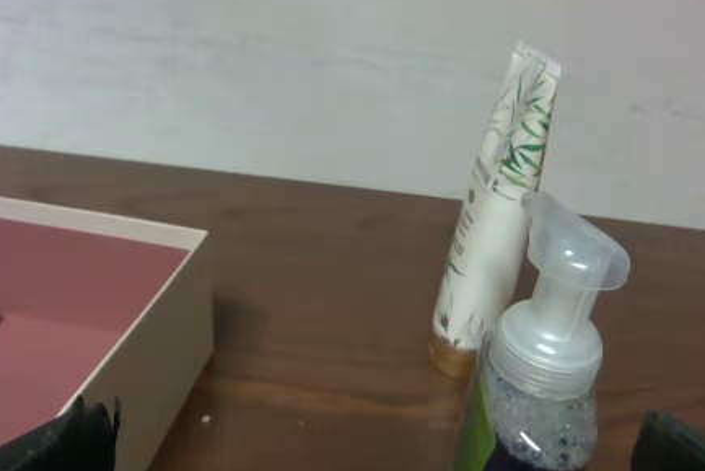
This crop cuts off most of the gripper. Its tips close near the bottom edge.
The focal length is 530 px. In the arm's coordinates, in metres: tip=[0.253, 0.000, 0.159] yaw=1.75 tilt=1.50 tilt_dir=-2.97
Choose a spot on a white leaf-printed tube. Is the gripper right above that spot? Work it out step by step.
White leaf-printed tube: at (482, 266)
Where the gripper would land: below the image
Error right in the image ≈ 0.070 m
Error up in the image ≈ 0.207 m
Image right, in the arm's axes = (cos(yaw), sin(yaw)) = (cos(1.75), sin(1.75)) = (-0.178, 0.984)
Image up, in the arm's axes = (-sin(yaw), cos(yaw)) = (-0.984, -0.178)
Move = error right · image right + error up · image up = 0.070 · (-0.178, 0.984) + 0.207 · (-0.984, -0.178) = (-0.216, 0.032) m
New position = tip + move = (0.253, 0.000) + (-0.216, 0.032) = (0.037, 0.032) m
Distance to move = √((-0.216)² + 0.032²) = 0.218 m
Lined up (within 0.02 m)? 0.218 ≥ 0.02, so no
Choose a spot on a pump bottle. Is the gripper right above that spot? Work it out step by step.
Pump bottle: at (526, 439)
Where the gripper would land: below the image
Error right in the image ≈ 0.061 m
Error up in the image ≈ 0.070 m
Image right, in the arm's axes = (cos(yaw), sin(yaw)) = (cos(1.75), sin(1.75)) = (-0.178, 0.984)
Image up, in the arm's axes = (-sin(yaw), cos(yaw)) = (-0.984, -0.178)
Move = error right · image right + error up · image up = 0.061 · (-0.178, 0.984) + 0.070 · (-0.984, -0.178) = (-0.080, 0.048) m
New position = tip + move = (0.253, 0.000) + (-0.080, 0.048) = (0.173, 0.048) m
Distance to move = √((-0.080)² + 0.048²) = 0.093 m
Lined up (within 0.02 m)? 0.093 ≥ 0.02, so no
